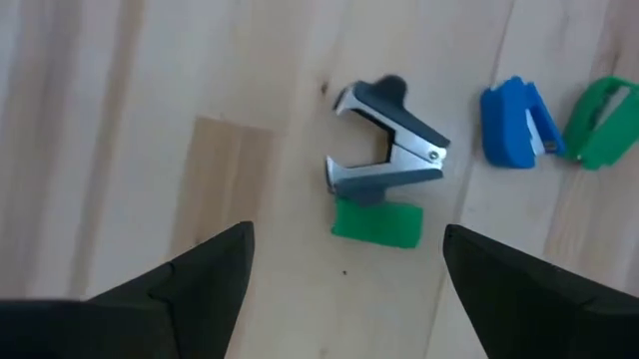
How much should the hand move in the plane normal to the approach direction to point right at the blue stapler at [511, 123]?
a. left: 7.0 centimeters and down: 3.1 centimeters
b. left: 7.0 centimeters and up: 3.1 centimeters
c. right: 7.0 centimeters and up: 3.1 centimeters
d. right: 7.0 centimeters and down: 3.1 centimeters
c. right: 7.0 centimeters and up: 3.1 centimeters
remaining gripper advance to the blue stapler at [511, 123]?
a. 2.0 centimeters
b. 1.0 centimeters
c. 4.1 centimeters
c. 4.1 centimeters
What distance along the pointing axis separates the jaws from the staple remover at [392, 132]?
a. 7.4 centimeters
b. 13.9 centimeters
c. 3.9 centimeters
c. 3.9 centimeters
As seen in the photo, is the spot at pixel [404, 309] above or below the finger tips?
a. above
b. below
b. below
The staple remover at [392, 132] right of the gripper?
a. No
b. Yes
b. Yes
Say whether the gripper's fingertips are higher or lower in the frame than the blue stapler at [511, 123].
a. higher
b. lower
b. lower
